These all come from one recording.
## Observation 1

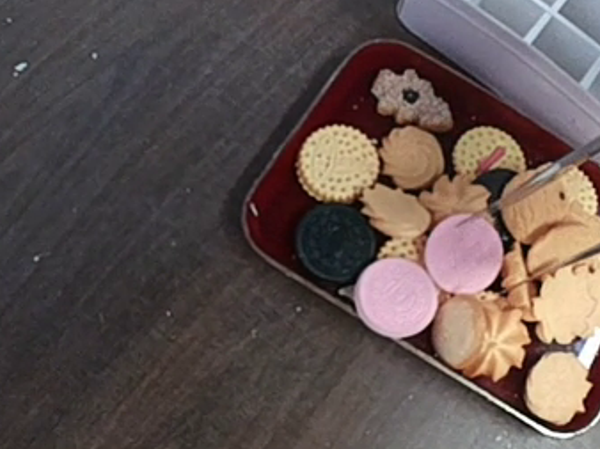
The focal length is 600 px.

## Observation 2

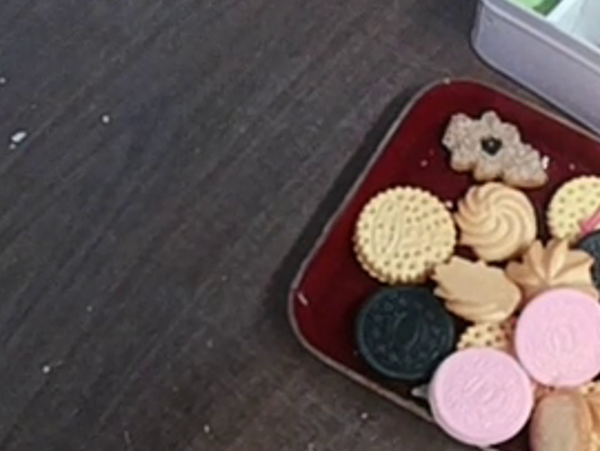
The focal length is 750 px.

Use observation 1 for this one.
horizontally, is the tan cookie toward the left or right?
right
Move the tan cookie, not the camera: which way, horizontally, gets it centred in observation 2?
left
